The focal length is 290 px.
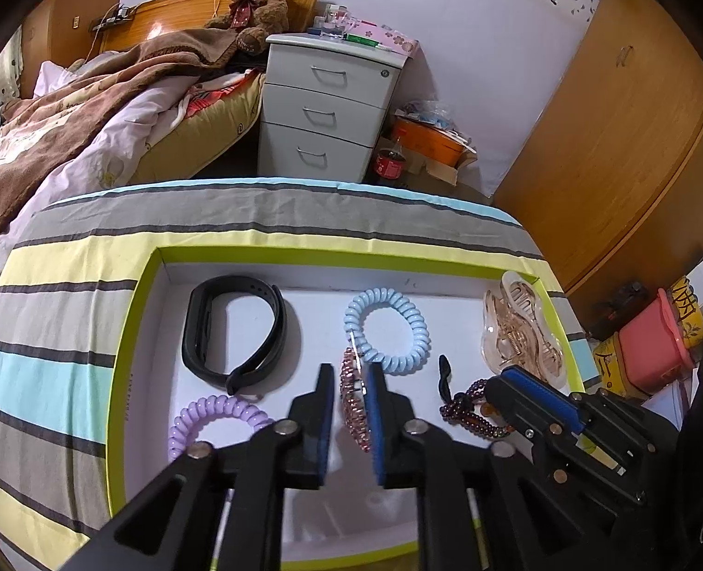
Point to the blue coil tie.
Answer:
[386, 331]

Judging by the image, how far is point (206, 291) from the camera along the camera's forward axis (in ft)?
0.450

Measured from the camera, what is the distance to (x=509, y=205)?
1.046 metres

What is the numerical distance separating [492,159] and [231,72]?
45.22 inches

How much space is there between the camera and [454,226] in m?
0.259

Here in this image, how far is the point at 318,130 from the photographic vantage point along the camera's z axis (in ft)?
2.605

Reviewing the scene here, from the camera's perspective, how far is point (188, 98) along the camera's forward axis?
1.729 ft

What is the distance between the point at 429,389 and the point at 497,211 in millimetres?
265

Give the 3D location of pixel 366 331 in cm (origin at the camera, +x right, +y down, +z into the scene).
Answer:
(0.9, 2.7, 16.6)

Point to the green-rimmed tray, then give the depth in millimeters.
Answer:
[122,350], 94 millimeters

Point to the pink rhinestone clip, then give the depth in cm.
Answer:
[353, 405], 12.8 cm

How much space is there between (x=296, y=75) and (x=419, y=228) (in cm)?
73.1

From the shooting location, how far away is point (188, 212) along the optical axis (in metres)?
0.189

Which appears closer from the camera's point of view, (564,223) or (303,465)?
(303,465)

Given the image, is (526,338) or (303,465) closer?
(303,465)

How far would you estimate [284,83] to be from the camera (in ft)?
2.215

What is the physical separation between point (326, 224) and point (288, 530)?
0.202 metres

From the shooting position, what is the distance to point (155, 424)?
0.335 ft

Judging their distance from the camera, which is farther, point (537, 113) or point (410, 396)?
point (537, 113)

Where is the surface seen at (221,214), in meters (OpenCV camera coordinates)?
(-0.098, -0.055, 0.195)
